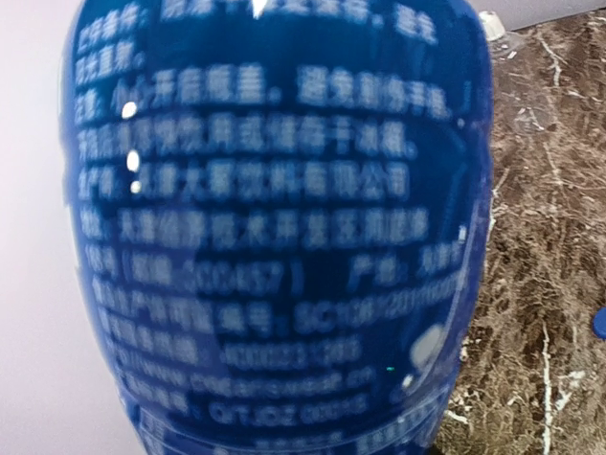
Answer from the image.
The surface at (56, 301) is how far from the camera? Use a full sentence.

The surface at (56, 301) has a depth from the camera of 39.8 cm.

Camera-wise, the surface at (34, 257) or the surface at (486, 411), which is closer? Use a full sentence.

Between the surface at (34, 257) and the surface at (486, 411), the one that comes first in depth is the surface at (486, 411).

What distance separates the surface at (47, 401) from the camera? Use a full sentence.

In this image, the depth of the surface at (47, 401) is roughly 36.4 cm.

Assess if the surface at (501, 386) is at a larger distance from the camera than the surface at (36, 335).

no

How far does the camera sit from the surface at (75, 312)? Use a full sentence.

The surface at (75, 312) lies at roughly 41.5 cm from the camera.

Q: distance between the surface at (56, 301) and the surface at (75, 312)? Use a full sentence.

From the surface at (56, 301) to the surface at (75, 312) it is 3.5 cm.

